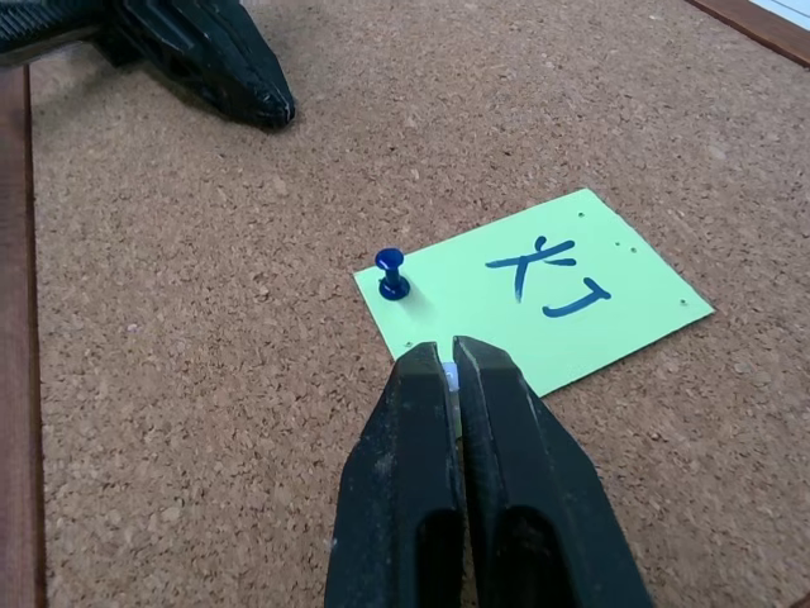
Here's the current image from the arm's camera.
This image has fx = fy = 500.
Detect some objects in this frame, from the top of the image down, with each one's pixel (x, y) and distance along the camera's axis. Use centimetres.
1. blue push pin: [394, 285]; 12.4 cm
2. green paper note: [566, 286]; 12.6 cm

